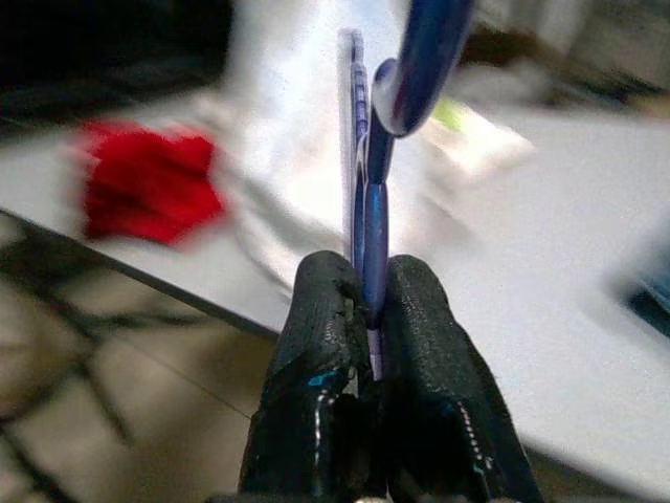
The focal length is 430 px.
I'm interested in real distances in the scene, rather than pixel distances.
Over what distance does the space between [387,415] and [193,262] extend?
324mm

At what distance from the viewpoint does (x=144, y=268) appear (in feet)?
1.177

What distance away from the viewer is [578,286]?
31.2 cm

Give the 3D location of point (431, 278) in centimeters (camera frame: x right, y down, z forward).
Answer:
(1.9, 0.6, 8.4)

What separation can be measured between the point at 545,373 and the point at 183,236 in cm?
31.7

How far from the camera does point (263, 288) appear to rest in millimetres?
325

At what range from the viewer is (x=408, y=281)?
0.080 meters

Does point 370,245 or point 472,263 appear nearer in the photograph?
point 370,245

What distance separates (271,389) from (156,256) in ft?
1.140

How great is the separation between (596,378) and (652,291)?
0.077 m

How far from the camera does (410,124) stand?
0.062 meters

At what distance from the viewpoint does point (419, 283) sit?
0.080 m

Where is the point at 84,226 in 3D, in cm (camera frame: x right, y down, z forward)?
(-24.1, -1.8, 39.9)

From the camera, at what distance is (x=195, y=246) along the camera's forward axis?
1.253 ft

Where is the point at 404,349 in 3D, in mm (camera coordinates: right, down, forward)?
(11, 16, 65)

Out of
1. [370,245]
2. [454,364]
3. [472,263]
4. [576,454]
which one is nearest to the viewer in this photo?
[454,364]

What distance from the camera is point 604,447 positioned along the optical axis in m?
0.212

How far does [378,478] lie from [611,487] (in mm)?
202

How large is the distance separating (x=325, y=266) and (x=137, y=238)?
1.211ft

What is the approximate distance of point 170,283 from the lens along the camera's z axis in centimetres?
34.0

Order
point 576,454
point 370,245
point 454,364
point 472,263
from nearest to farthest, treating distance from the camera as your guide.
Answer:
point 454,364
point 370,245
point 576,454
point 472,263

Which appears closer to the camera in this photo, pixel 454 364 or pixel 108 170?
pixel 454 364

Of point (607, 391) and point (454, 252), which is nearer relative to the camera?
point (607, 391)
